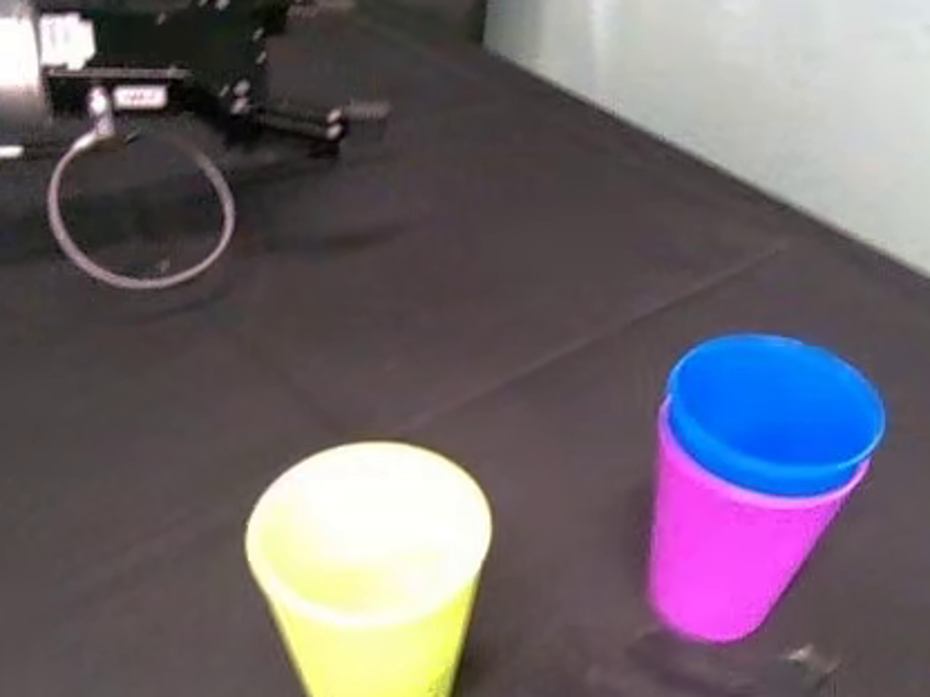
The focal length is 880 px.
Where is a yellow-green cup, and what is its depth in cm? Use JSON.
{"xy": [369, 537], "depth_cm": 26.8}
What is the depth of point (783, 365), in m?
0.289
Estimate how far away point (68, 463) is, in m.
0.362
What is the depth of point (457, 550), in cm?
24.6
